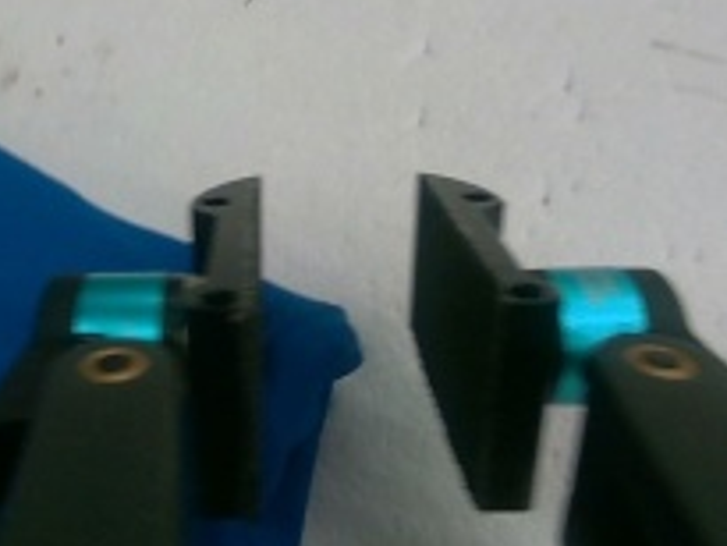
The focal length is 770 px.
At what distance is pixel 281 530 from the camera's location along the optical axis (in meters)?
0.099

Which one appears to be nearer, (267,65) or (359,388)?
(359,388)

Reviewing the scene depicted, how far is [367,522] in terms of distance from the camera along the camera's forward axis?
0.111 metres

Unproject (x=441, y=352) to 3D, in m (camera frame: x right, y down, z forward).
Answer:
(0.009, 0.010, 0.098)

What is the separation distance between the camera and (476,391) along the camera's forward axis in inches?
3.43

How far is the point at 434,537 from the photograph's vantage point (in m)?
0.110

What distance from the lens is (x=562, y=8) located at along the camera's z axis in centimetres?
16.2

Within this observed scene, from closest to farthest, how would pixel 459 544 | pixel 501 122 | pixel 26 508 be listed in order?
pixel 26 508 < pixel 459 544 < pixel 501 122

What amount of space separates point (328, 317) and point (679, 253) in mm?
60

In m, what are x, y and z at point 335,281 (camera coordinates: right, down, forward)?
(-0.005, 0.001, 0.132)

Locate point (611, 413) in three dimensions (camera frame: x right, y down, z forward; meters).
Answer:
(0.021, 0.012, 0.070)

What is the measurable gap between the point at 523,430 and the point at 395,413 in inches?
1.33

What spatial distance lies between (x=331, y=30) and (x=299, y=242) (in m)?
0.054

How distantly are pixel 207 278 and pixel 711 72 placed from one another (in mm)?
113

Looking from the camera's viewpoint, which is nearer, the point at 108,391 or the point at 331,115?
the point at 108,391

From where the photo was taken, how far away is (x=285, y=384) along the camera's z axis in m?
0.101

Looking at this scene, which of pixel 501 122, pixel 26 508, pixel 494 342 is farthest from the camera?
pixel 501 122

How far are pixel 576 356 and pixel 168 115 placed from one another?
102mm

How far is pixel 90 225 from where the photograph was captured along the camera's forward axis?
13.0 cm

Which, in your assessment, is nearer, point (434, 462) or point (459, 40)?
point (434, 462)

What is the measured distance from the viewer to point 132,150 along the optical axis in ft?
0.487

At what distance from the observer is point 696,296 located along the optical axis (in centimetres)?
12.8

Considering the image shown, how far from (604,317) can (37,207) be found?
99mm
